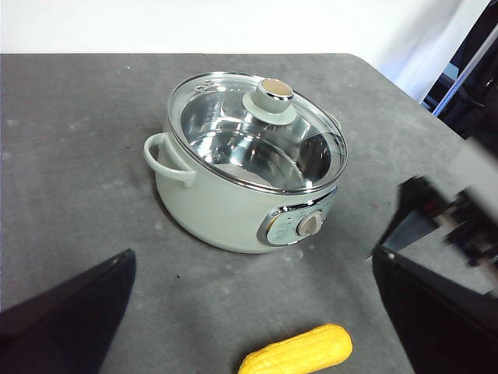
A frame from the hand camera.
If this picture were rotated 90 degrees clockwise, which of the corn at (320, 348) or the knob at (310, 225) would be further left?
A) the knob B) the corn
B

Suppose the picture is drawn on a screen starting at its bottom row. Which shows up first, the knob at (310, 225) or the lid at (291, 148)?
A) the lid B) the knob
B

